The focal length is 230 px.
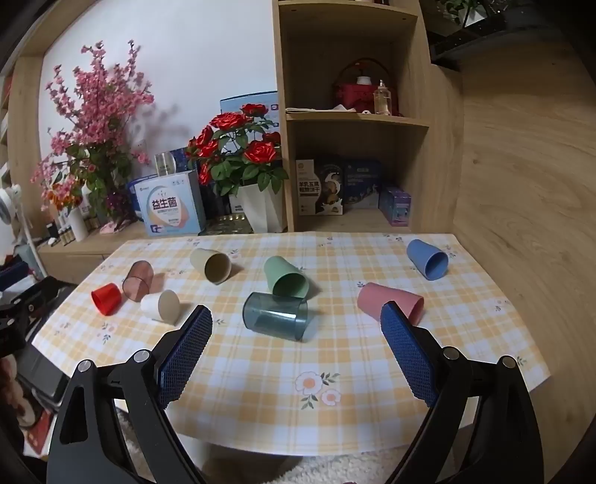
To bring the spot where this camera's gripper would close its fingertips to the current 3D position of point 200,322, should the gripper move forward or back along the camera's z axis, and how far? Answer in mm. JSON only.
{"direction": "back", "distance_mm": 36}

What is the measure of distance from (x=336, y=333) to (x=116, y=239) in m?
1.091

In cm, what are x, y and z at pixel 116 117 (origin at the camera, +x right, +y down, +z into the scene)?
(-90.5, -65.9, 76.5)

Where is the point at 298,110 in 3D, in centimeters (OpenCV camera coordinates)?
(1.2, -35.3, 51.8)

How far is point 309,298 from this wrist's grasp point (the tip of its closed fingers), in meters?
0.329

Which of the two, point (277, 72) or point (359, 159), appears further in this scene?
point (359, 159)

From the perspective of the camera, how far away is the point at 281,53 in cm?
45.1

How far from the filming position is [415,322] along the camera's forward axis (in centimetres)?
34.7

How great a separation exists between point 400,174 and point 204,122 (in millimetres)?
876

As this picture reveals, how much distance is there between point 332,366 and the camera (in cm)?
30.8

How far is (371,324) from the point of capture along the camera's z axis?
0.376 m

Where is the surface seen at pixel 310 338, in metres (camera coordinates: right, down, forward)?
(0.026, 0.150, 0.360)

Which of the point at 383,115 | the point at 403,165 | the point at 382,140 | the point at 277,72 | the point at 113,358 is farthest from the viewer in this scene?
the point at 382,140

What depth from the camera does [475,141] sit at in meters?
0.450

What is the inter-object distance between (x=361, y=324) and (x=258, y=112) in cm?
60.7

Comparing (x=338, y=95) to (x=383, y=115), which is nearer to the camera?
(x=383, y=115)

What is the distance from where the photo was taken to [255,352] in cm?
33.9

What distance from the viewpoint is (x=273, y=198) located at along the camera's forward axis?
0.680 metres

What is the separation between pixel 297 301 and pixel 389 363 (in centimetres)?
17.5

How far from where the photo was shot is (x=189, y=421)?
0.730 ft

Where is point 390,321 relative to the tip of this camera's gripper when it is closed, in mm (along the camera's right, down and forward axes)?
(44, -2, -32)

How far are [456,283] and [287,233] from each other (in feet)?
1.639

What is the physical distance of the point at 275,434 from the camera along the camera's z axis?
217 mm

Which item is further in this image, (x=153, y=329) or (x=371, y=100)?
(x=371, y=100)

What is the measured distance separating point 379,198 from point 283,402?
0.859 m

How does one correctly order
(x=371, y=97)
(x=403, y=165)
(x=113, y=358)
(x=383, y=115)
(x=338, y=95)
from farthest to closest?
(x=403, y=165) → (x=338, y=95) → (x=371, y=97) → (x=383, y=115) → (x=113, y=358)

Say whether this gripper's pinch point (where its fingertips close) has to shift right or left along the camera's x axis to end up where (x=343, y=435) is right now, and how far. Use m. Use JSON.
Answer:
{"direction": "right", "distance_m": 0.060}
